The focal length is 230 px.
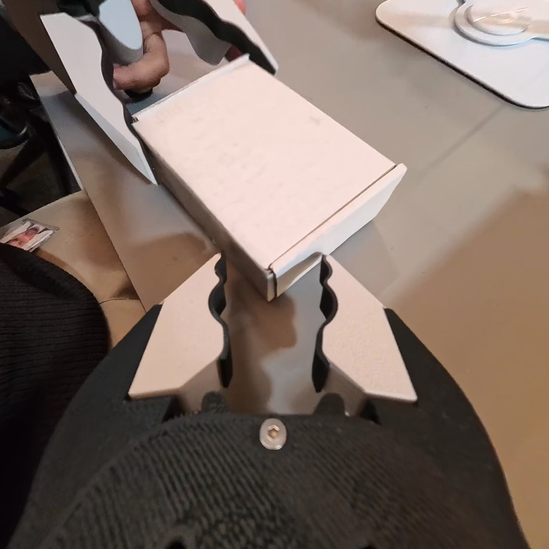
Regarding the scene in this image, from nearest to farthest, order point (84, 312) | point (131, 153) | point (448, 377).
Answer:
point (448, 377)
point (131, 153)
point (84, 312)

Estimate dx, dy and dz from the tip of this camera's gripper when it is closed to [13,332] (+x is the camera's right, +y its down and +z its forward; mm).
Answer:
(-206, 60, 29)

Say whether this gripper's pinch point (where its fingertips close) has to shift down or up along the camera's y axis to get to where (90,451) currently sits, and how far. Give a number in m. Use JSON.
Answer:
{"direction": "down", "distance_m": 0.053}

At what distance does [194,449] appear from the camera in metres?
0.05

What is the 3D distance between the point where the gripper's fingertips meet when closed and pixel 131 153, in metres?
0.12

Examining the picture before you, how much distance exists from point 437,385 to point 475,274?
0.15 meters

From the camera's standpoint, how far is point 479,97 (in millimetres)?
227

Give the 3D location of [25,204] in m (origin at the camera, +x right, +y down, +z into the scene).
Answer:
(-1.183, -0.332, 1.094)

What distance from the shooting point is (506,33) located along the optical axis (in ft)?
0.79

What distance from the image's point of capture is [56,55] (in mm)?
140

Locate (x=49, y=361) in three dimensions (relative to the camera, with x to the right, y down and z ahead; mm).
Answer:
(-186, 72, 191)

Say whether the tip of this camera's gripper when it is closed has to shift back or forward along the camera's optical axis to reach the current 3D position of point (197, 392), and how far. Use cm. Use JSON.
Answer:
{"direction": "back", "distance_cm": 8.7}

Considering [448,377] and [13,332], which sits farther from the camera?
[13,332]

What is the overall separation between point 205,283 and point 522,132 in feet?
1.01

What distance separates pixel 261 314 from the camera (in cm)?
16.6

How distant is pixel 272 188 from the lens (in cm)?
13.6

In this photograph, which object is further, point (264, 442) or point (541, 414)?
point (541, 414)

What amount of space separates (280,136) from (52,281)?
0.865 feet

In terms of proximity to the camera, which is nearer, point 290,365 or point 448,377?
point 448,377

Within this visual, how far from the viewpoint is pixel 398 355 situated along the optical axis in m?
0.07

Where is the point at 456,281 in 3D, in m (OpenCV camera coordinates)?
(0.132, 0.005, 0.167)

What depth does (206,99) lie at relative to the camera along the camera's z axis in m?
0.17

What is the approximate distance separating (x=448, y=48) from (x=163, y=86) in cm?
31.4

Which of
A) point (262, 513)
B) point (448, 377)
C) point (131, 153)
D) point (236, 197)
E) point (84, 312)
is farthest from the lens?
point (84, 312)

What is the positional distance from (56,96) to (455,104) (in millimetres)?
424

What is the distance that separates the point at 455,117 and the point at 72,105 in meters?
0.40

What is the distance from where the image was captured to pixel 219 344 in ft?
0.24
